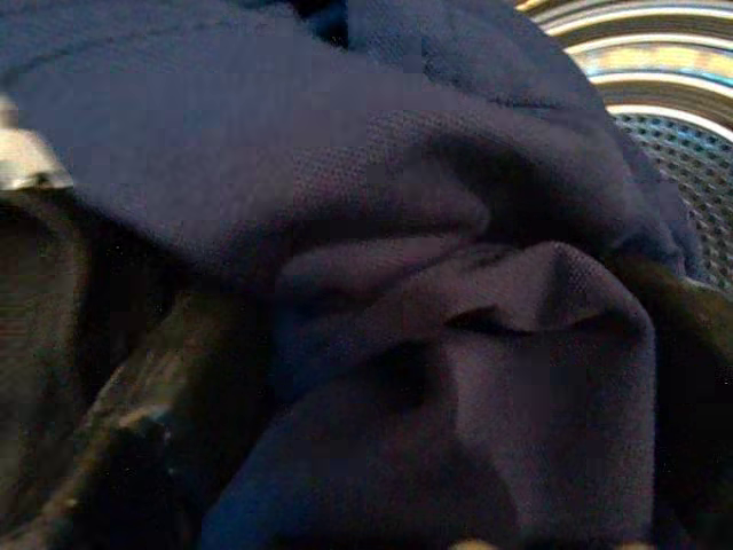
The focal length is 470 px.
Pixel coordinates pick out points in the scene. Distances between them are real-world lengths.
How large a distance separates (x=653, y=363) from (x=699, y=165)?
0.475m

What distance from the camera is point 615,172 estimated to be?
0.255ft

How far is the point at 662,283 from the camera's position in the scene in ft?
0.252

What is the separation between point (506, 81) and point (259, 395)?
0.067 meters

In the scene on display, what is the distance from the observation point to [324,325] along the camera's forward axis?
75 mm

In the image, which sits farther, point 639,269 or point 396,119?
point 639,269

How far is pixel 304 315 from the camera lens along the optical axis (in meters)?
0.075

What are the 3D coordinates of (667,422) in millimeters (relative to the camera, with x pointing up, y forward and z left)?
(-24, 73, -48)

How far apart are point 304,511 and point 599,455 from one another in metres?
0.045

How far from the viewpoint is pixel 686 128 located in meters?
0.438

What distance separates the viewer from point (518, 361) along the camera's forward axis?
0.078m

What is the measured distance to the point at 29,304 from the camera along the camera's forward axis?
7.6cm

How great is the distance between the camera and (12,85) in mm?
63

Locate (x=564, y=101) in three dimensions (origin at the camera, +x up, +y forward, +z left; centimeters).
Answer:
(2.9, 8.0, -3.4)

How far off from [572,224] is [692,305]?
2.2 cm

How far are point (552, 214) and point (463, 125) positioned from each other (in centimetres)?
2.6

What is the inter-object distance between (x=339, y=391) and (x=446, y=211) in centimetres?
3.4

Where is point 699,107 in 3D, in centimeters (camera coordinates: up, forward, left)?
(14.9, 42.6, -30.7)

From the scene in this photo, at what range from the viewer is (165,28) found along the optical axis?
0.062 metres

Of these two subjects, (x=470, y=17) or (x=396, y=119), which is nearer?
(x=396, y=119)
